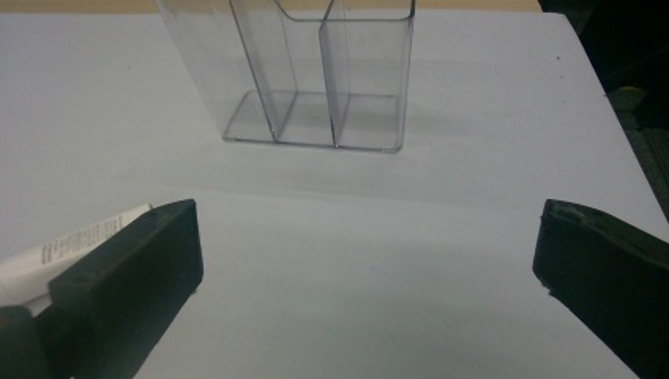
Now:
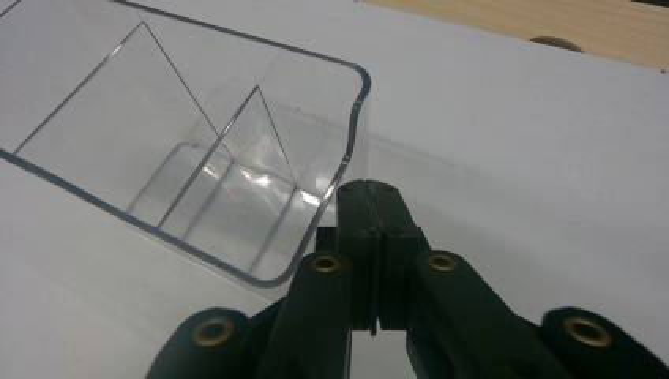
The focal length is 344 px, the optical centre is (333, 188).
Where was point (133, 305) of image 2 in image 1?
[0, 182]
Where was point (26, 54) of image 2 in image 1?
out of view
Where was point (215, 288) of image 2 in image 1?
[64, 159]
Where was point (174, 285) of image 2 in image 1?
[33, 165]
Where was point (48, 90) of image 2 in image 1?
out of view
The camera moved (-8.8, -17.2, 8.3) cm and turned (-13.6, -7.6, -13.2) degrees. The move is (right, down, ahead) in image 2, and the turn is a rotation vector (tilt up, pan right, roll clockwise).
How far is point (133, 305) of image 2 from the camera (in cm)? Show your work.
In image 1: (0, 182)
Lens distortion: small
Corrected for the turn = (0, 182) rotated by (13.6, 7.6, 13.2) degrees = (82, 36)
Disparity in y = 36 - 305 = -269 px
Pixels from centre = 36 - 188 = -152 px
Depth = (focal length * move down - pixels from centre * move ahead) / disparity = (344 * (-17.2) - (-152) * 8.3) / (-269) = (-5916.8 - (-1261.6)) / (-269) = -4655.2 / (-269) = 17.3 cm
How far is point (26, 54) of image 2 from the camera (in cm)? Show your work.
In image 1: out of view, so can't triangulate
Depth by eye ≈ 26.3 cm
